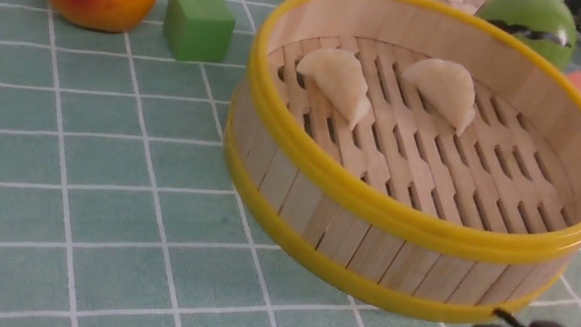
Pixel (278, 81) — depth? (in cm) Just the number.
45.0
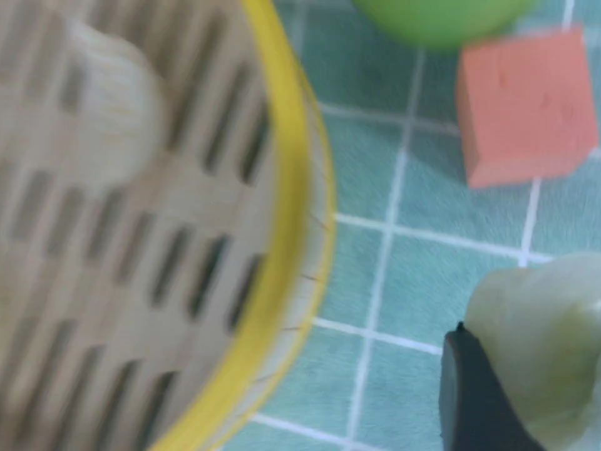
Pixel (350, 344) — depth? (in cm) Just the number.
22.2
